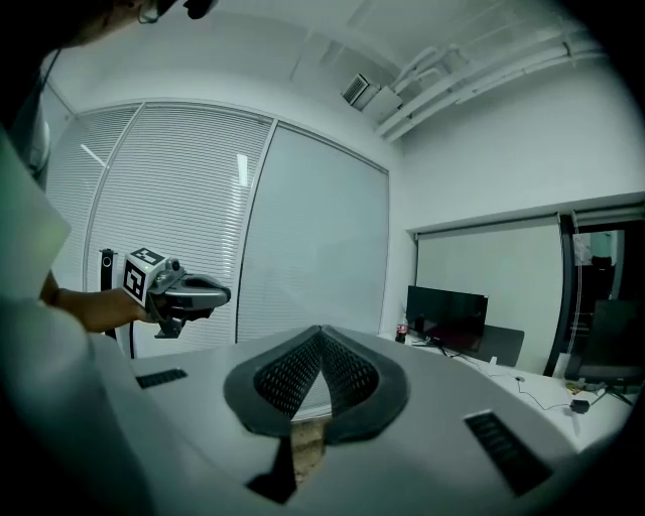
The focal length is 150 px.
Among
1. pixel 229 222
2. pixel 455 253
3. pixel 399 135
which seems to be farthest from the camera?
pixel 399 135

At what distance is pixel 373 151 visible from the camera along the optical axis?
136.1 centimetres

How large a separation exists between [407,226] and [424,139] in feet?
3.488

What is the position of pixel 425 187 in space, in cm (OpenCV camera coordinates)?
(103.3, -67.9, 130.0)

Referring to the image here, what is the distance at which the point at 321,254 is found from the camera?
41.97 inches

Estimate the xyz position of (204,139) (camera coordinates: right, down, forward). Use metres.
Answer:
(-0.823, -0.792, 0.727)

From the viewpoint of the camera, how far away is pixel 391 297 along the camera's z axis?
134.0 centimetres

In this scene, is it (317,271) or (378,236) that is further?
(378,236)

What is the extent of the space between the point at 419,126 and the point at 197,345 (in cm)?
294.6

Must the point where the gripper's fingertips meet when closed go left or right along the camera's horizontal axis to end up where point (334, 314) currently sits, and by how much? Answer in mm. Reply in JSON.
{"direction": "right", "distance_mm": 83}

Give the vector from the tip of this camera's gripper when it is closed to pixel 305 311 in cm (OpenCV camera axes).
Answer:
(-11.6, 33.7, 88.7)

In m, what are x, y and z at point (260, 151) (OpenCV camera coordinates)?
(-0.445, -0.724, 0.900)

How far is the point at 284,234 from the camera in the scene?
96.1cm

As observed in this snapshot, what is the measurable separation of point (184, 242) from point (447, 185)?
2.041 metres

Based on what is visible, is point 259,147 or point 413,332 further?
point 413,332

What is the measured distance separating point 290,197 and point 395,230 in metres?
1.033

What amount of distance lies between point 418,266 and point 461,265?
440 mm

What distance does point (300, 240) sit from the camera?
3.298 feet

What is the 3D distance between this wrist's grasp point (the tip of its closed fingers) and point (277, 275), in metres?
0.875

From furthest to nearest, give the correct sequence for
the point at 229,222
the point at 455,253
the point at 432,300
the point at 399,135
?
the point at 399,135
the point at 455,253
the point at 432,300
the point at 229,222

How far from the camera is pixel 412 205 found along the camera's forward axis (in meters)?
1.441

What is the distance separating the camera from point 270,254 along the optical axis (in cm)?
91.8

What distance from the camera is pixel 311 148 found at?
1074 mm

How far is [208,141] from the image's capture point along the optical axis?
0.741m

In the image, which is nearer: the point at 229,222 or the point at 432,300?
the point at 229,222

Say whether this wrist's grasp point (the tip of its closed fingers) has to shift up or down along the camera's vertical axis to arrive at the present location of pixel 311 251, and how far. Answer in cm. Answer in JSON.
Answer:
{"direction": "up", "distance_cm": 7.6}

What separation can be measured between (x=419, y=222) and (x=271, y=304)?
4.906 ft
